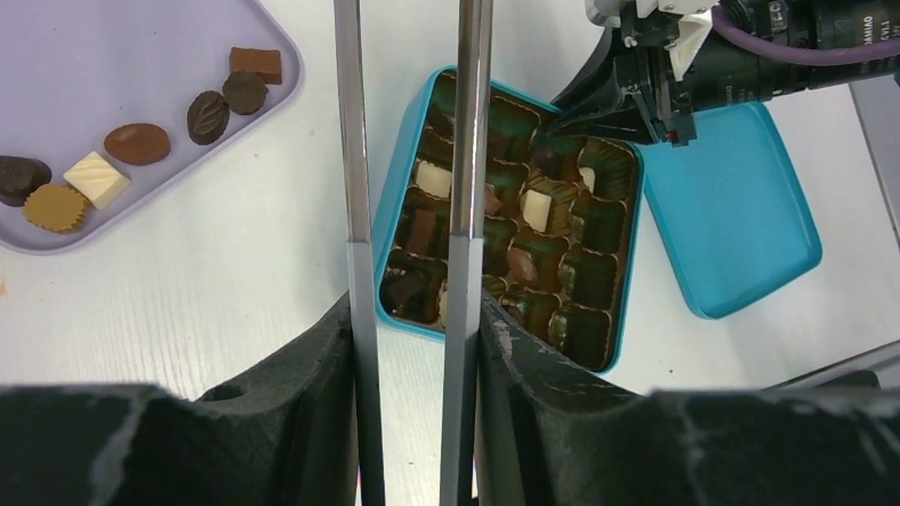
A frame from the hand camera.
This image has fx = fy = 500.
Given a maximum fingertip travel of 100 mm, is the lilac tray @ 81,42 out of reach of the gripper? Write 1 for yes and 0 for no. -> 1
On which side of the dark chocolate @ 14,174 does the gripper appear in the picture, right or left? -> right
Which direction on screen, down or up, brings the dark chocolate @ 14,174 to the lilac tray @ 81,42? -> up
